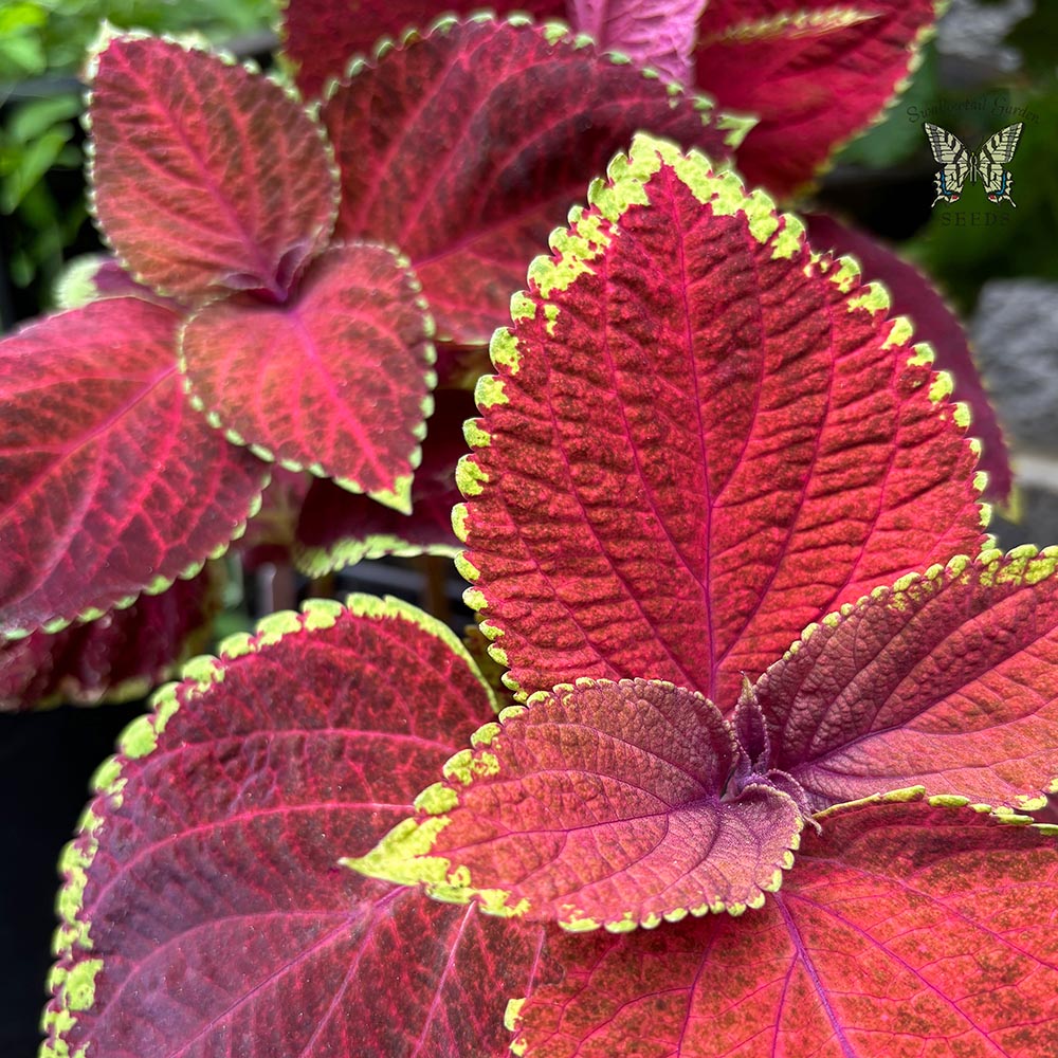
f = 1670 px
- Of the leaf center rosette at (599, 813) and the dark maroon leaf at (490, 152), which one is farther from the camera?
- The dark maroon leaf
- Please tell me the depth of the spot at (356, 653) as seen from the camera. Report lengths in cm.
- 26.7 centimeters
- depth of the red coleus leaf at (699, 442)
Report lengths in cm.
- 24.3 centimeters
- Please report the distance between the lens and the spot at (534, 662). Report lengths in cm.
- 23.9 centimeters
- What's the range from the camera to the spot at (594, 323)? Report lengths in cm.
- 23.7 centimeters
